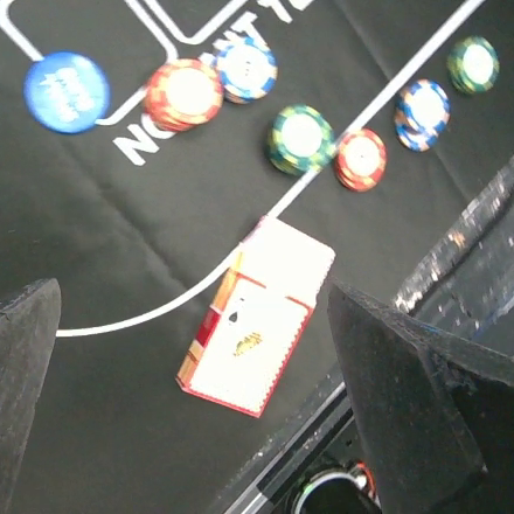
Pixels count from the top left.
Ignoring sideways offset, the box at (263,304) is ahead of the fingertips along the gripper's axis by nine centimetres.
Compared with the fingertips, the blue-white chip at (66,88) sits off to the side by eight centimetres left.
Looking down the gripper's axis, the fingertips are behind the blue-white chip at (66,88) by seventeen centimetres.
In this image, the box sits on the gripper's right.
